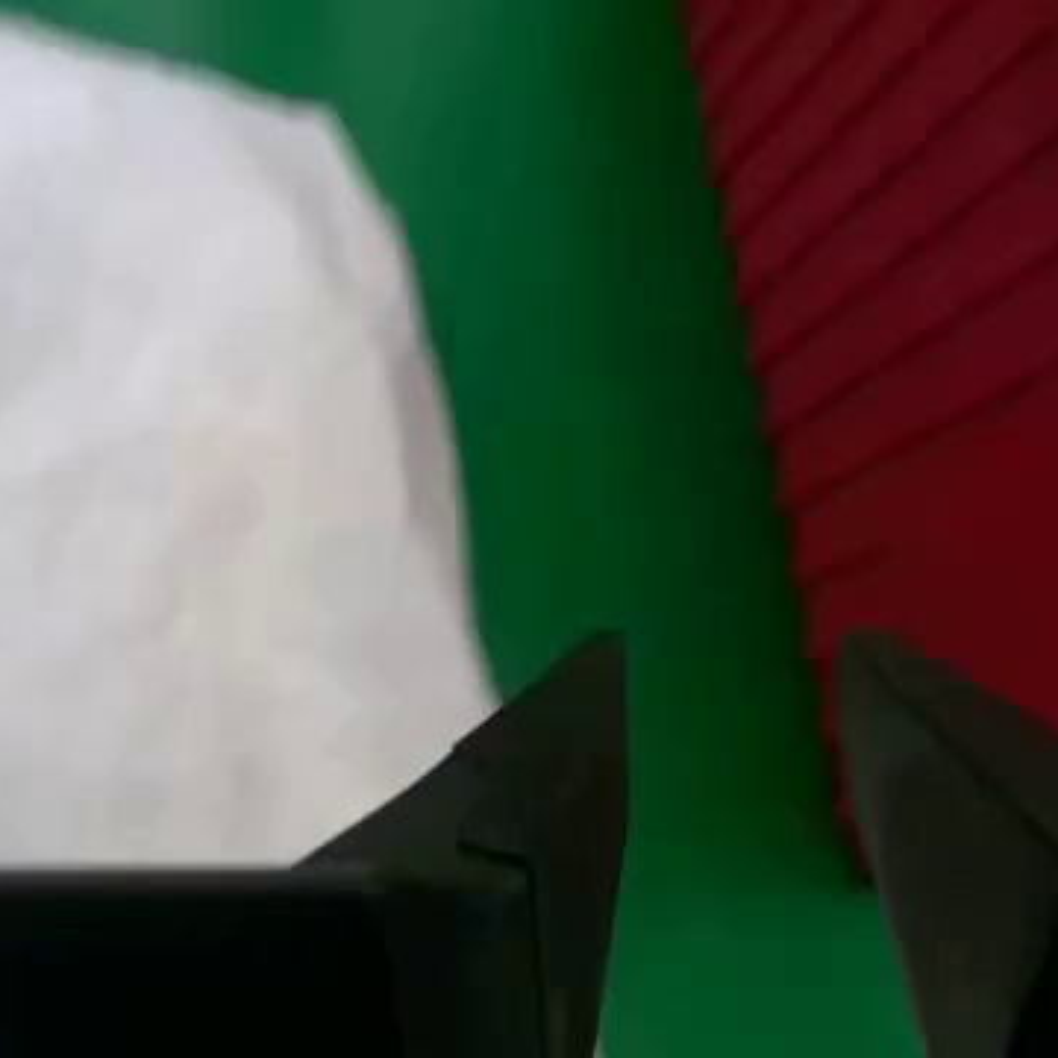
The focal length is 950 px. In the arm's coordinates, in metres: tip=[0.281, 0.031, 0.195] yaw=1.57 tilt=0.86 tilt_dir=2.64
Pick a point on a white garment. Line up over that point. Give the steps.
White garment: pixel (92, 642)
Where the gripper would land: (403, 797)
Gap right in the picture ≈ -0.069 m
Gap up in the picture ≈ 0.028 m
Picture right, in the arm's axes = (cos(yaw), sin(yaw)) = (cos(1.57), sin(1.57)) = (0.001, 1.000)
Picture up, in the arm's axes = (-sin(yaw), cos(yaw)) = (-1.000, 0.001)
Move = gap right × picture right + gap up × picture up = -0.069 × (0.001, 1.000) + 0.028 × (-1.000, 0.001) = (-0.028, -0.069) m
Goal = tip + move = (0.281, 0.031) + (-0.028, -0.069) = (0.253, -0.038) m
Distance to move = √((-0.028)² + (-0.069)²) = 0.074 m
Lined up before moving (within 0.02 m)? 0.074 ≥ 0.02, so no
